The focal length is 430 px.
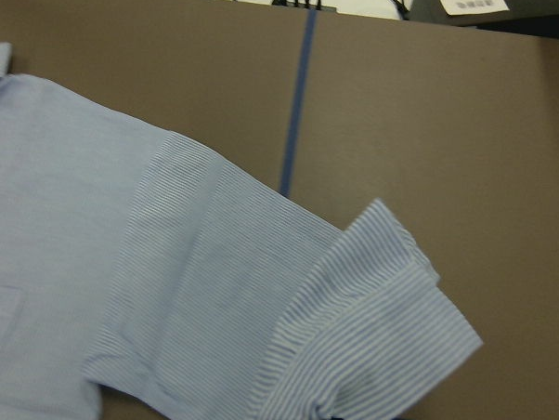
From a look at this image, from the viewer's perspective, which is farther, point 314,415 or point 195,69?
point 195,69

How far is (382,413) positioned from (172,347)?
0.200m

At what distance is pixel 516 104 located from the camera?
1.394 ft

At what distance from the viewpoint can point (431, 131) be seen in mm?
411

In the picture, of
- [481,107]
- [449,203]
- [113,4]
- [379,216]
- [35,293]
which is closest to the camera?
[379,216]

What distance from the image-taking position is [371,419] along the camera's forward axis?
0.566 ft

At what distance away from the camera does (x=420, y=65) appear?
17.50 inches

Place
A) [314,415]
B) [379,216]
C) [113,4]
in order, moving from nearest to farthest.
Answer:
[314,415] → [379,216] → [113,4]

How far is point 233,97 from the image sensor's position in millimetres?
427

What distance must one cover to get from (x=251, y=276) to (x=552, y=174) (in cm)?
29.2

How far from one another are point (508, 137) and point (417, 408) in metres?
0.262

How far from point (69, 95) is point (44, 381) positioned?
0.266 meters

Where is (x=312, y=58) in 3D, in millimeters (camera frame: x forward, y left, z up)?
(448, -34, 159)

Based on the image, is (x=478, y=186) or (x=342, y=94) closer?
(x=478, y=186)

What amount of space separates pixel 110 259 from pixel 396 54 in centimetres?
34.6

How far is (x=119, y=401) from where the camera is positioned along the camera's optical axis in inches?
12.30

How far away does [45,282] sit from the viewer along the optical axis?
1.136 ft

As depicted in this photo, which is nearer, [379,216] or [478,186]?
[379,216]

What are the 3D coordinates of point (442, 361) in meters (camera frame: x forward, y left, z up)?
(0.179, -0.068, -0.064)

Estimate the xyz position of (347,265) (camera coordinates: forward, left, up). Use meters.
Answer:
(0.205, -0.033, -0.026)

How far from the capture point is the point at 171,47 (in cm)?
45.4

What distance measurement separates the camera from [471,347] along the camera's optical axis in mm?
182

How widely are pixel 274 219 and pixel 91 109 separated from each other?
0.700 ft
